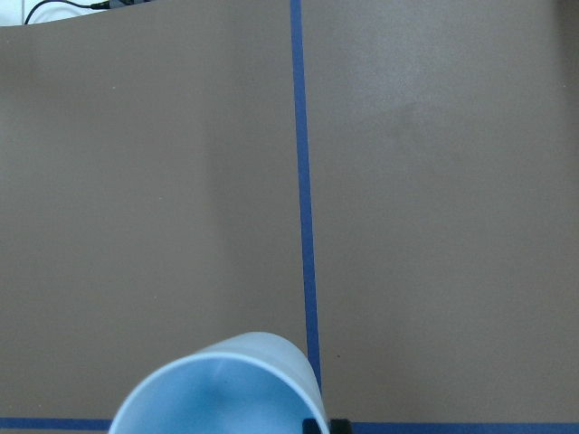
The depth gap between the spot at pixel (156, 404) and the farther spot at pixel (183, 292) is 19 centimetres.
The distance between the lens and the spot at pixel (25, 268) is 41 centimetres.
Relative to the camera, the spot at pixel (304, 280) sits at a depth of 36 centimetres.
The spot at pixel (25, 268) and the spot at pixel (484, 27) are 48 centimetres apart.
